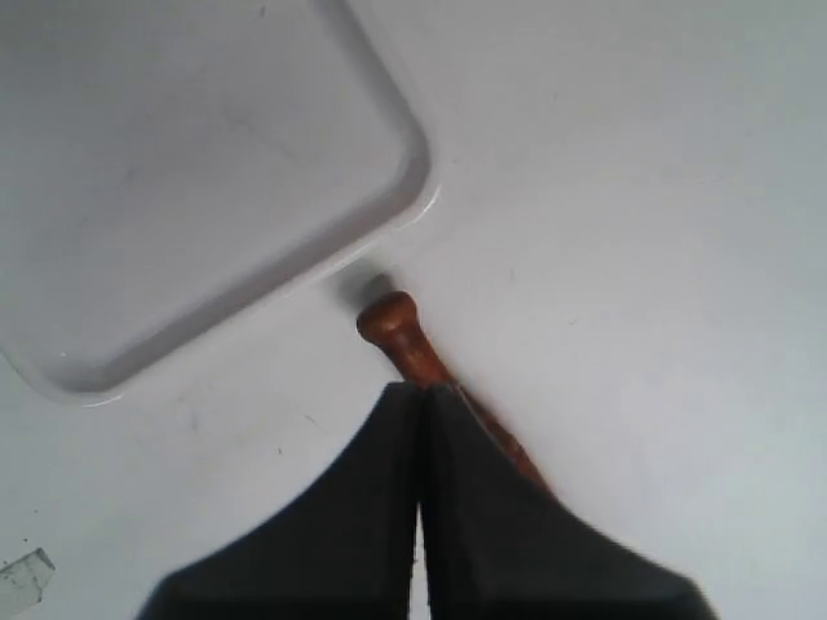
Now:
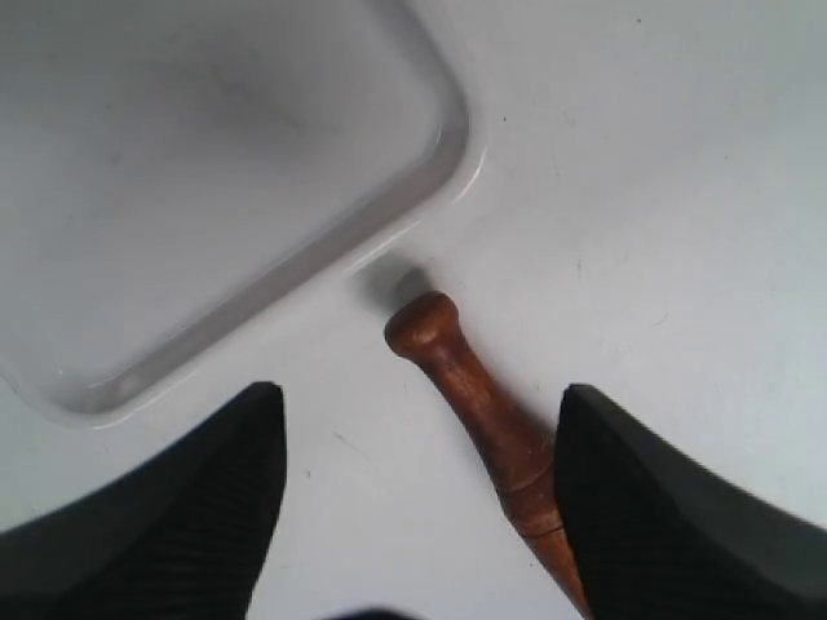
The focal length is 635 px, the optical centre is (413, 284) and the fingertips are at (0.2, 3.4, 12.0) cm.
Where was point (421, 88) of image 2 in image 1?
[391, 132]
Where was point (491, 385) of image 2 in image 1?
[442, 368]
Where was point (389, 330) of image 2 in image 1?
[360, 320]
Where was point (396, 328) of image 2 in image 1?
[365, 319]
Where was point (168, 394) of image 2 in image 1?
[159, 376]
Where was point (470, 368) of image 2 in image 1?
[426, 353]
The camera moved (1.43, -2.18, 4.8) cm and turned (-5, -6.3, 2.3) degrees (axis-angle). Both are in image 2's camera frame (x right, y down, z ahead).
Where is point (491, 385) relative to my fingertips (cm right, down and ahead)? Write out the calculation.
Match in image 1: (442, 368)
Lens distortion: small
With the camera's turn undone = (442, 368) rotated by (5, 6.3, -2.3) degrees = (514, 310)
Disparity in y = 310 - 385 = -75 px
Pixels from centre = 310 - 284 = 26 px
Depth = (focal length * move down - pixels from centre * move ahead) / disparity = (635 * (-2.18) - 26 * 4.8) / (-75) = (-1384.3 - 124.8) / (-75) = -1509.1 / (-75) = 20.1 cm
Right of the camera = (x - centre x) * depth / focal length = (491 - 413) * 20.1 / 635 = 2.5 cm
Down from the camera = (y - centre y) * depth / focal length = (385 - 284) * 20.1 / 635 = 3.2 cm
From the fingertips = (right, down, depth) - fingertips = (2.5, 3.2, 20.1) - (0.2, 3.4, 12.0) = (2.3, -0.2, 8.1) cm
Would closing now pinch that exact spot? no
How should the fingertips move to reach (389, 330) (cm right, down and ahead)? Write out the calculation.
Match in image 1: (360, 320)
Lens distortion: small
With the camera's turn undone = (360, 320) rotated by (5, 6.3, -2.3) degrees = (430, 265)
Disparity in y = 265 - 330 = -65 px
Pixels from centre = 265 - 284 = -19 px
Depth = (focal length * move down - pixels from centre * move ahead) / disparity = (635 * (-2.18) - (-19) * 4.8) / (-65) = (-1384.3 - (-91.2)) / (-65) = -1293.1 / (-65) = 19.9 cm
Right of the camera = (x - centre x) * depth / focal length = (389 - 413) * 19.9 / 635 = -0.8 cm
Down from the camera = (y - centre y) * depth / focal length = (330 - 284) * 19.9 / 635 = 1.4 cm
From the fingertips = (right, down, depth) - fingertips = (-0.8, 1.4, 19.9) - (0.2, 3.4, 12.0) = (-1.0, -2.0, 7.9) cm
Would closing now pinch that exact spot? no
